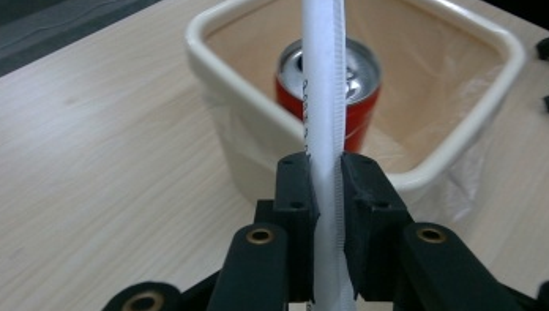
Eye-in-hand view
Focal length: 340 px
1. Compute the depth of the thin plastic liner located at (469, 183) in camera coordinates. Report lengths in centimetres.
Approximately 20.9 cm.
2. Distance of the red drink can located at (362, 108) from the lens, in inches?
Approximately 6.8 in.
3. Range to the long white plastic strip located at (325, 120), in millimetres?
Approximately 107 mm.
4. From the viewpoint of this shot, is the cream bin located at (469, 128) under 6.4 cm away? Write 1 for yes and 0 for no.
0
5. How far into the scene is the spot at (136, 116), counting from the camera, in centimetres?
Approximately 36.0 cm.
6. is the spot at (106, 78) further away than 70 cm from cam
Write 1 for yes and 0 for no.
0
